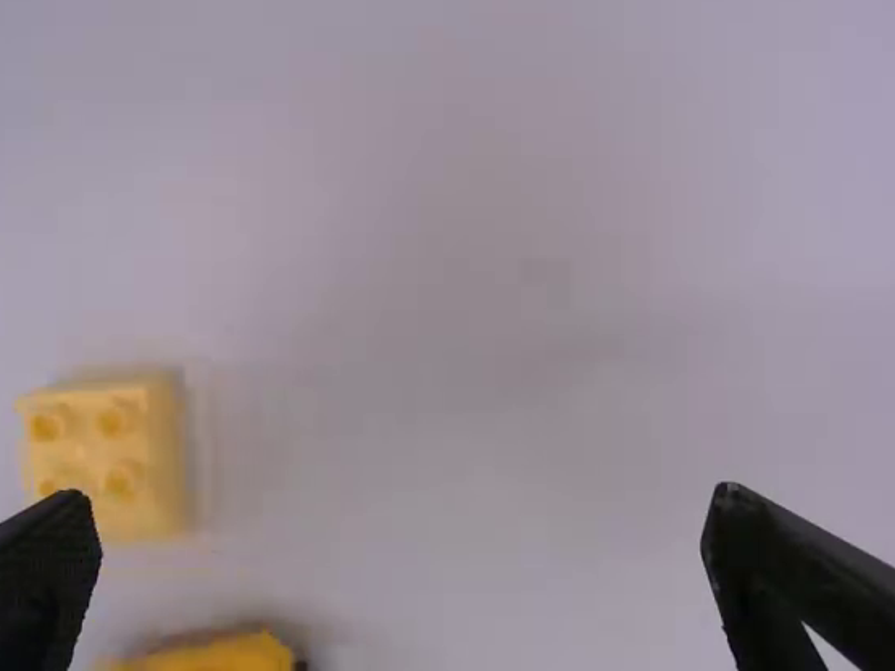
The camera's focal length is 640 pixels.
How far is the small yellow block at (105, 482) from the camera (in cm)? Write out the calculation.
Physical size ~ 4.0 cm
Edge pixels: (97, 383), (111, 539)
Size in pixels = sqrt((111 - 97)**2 + (539 - 383)**2) = 157 px
Depth = focal length * physical size / size in pixels = 640 * 4.0 / 157 = 16.3 cm
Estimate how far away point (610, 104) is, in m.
0.172
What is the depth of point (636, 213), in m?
0.174
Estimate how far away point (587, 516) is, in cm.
18.0
